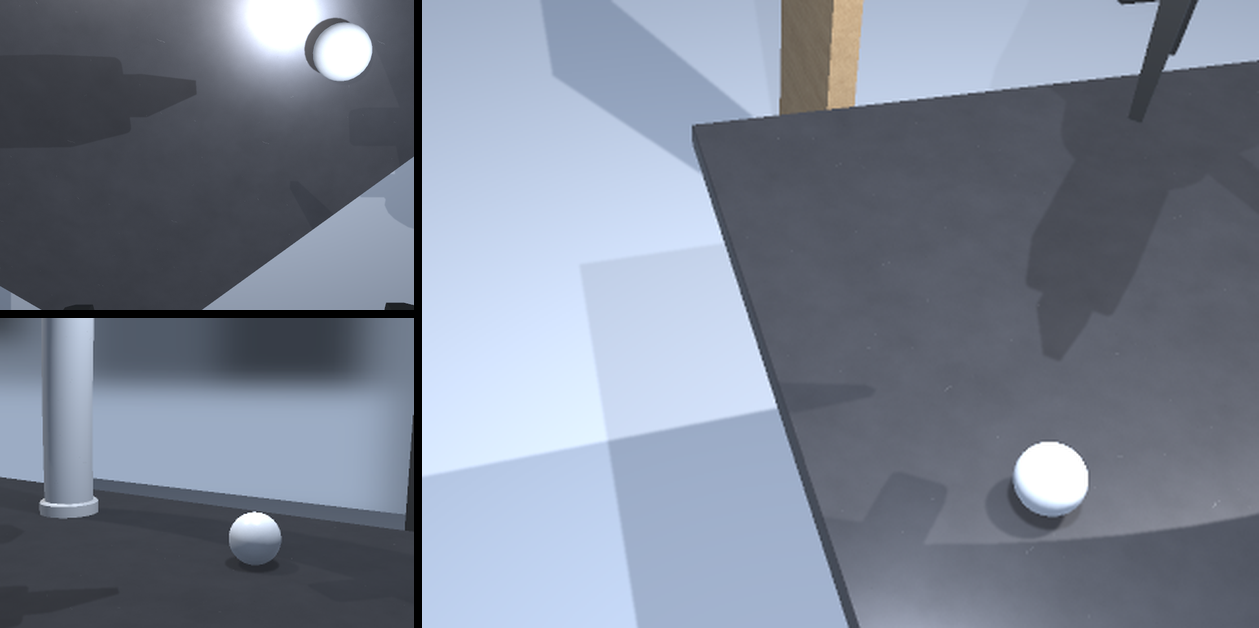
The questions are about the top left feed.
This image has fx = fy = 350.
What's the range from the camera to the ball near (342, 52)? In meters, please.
Its depth is about 0.316 m.

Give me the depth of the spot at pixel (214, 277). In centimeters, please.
I'd say 51.9 cm.

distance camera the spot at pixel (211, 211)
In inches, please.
Maybe 18.4 in.

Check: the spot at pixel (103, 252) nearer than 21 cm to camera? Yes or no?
No

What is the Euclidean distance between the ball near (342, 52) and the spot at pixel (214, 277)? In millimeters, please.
Straight line: 364 mm.

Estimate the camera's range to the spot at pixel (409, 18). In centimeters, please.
35.0 cm, roughly.

